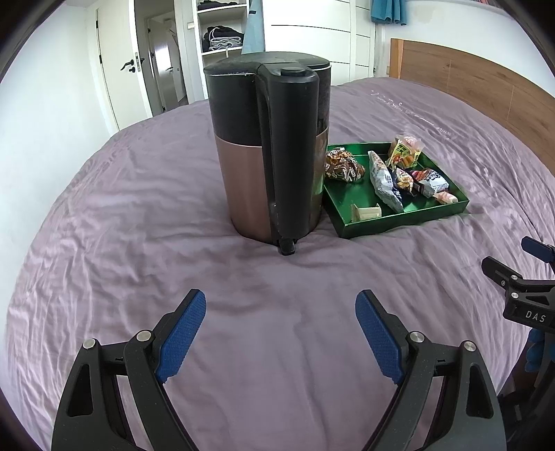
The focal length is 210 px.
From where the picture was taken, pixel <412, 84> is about 76.2 cm away.
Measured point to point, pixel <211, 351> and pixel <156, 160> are 47.3 cm apart.
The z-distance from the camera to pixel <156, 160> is 45.1 cm.
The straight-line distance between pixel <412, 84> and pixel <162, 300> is 134.6 cm.
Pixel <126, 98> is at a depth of 114.8 cm.
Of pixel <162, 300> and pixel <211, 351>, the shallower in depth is pixel <211, 351>.
